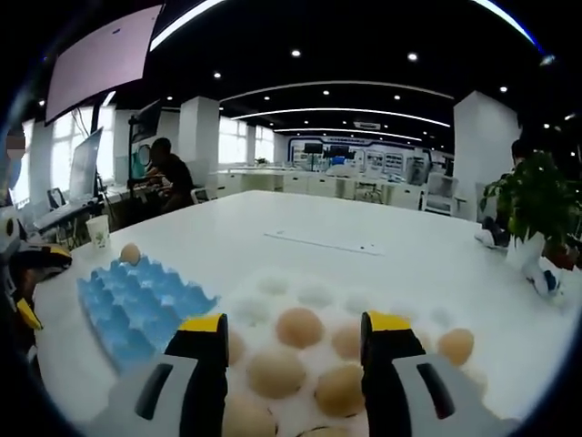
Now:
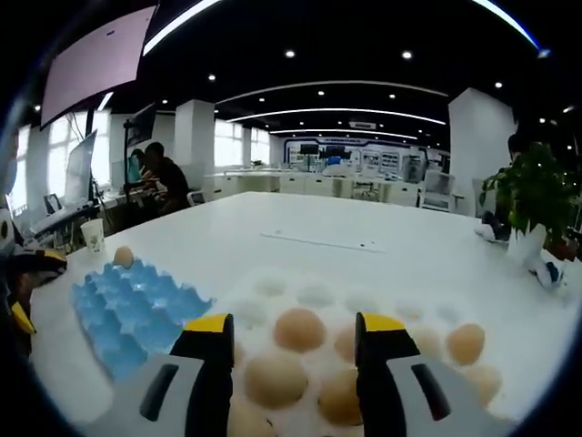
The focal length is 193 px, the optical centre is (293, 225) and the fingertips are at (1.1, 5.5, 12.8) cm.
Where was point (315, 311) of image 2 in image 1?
[315, 311]
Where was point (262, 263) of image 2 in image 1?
[265, 263]
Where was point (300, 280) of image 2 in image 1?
[301, 281]
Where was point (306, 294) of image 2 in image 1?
[307, 294]
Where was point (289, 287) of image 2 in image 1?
[291, 287]
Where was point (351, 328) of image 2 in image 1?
[351, 327]
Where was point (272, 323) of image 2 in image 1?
[274, 321]
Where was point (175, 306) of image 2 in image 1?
[182, 303]
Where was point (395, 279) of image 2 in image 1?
[393, 282]
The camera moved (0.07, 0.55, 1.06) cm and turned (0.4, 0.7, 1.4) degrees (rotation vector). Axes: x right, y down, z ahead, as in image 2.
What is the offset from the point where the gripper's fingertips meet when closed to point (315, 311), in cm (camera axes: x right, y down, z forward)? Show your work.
Match in image 1: (315, 311)
Lens distortion: small
Without the rotation = (315, 311) rotated by (-0.4, -0.7, -1.4) degrees = (315, 312)
Disparity in y = 312 - 311 = 1 px, too small to triangulate
Depth: about 17.4 cm
Right of the camera: about 2.2 cm
Down from the camera: about 8.3 cm
From the fingertips = (right, down, depth) - fingertips = (2.2, 8.3, 17.4) - (1.1, 5.5, 12.8) = (1.1, 2.8, 4.6) cm
If I closed now, would that point be between the fingertips? no
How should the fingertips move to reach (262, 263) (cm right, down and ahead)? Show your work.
Match in image 1: (265, 263)
Lens distortion: small
Without the rotation = (265, 263) rotated by (-0.4, -0.7, -1.4) degrees = (264, 265)
Disparity in x = 264 - 262 = 2 px, too small to triangulate
Depth: about 32.9 cm
Right of the camera: about -5.5 cm
Down from the camera: about 6.6 cm
From the fingertips = (right, down, depth) - fingertips = (-5.5, 6.6, 32.9) - (1.1, 5.5, 12.8) = (-6.6, 1.1, 20.1) cm
If I closed now, would that point be between the fingertips? no
